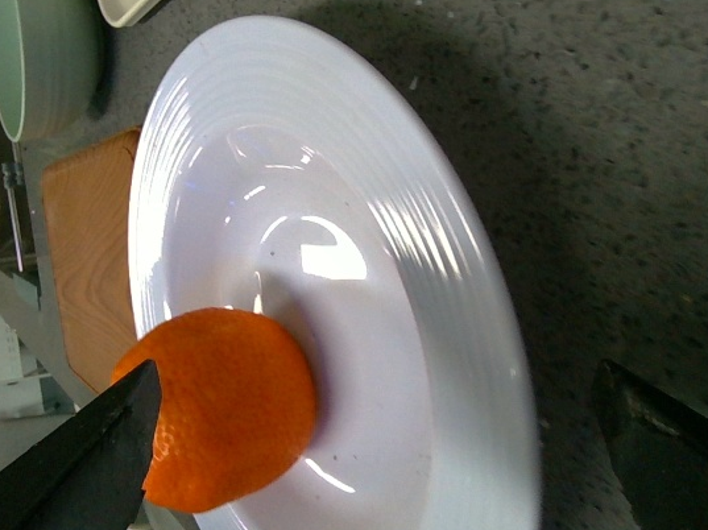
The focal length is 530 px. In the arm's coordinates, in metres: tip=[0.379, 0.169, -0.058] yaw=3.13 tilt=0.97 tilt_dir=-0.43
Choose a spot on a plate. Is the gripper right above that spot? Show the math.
Plate: pixel (297, 197)
Where the gripper would land: (437, 350)
Error right in the image ≈ -0.087 m
Error up in the image ≈ 0.026 m
Image right, in the arm's axes = (cos(yaw), sin(yaw)) = (cos(3.13), sin(3.13)) = (-1.000, 0.012)
Image up, in the arm's axes = (-sin(yaw), cos(yaw)) = (-0.012, -1.000)
Move = error right × image right + error up × image up = -0.087 × (-1.000, 0.012) + 0.026 × (-0.012, -1.000) = (0.087, -0.027) m
New position = tip + move = (0.379, 0.169) + (0.087, -0.027) = (0.466, 0.142) m
Distance to move = √(0.087² + (-0.027)²) = 0.091 m
Lined up (within 0.02 m)? 0.091 ≥ 0.02, so no
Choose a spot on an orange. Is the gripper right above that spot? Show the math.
Orange: pixel (237, 390)
Where the gripper would land: (437, 350)
Error right in the image ≈ -0.075 m
Error up in the image ≈ -0.036 m
Image right, in the arm's axes = (cos(yaw), sin(yaw)) = (cos(3.13), sin(3.13)) = (-1.000, 0.012)
Image up, in the arm's axes = (-sin(yaw), cos(yaw)) = (-0.012, -1.000)
Move = error right × image right + error up × image up = -0.075 × (-1.000, 0.012) + (-0.036) × (-0.012, -1.000) = (0.075, 0.035) m
New position = tip + move = (0.379, 0.169) + (0.075, 0.035) = (0.454, 0.204) m
Distance to move = √(0.075² + 0.035²) = 0.083 m
Lined up (within 0.02 m)? 0.083 ≥ 0.02, so no
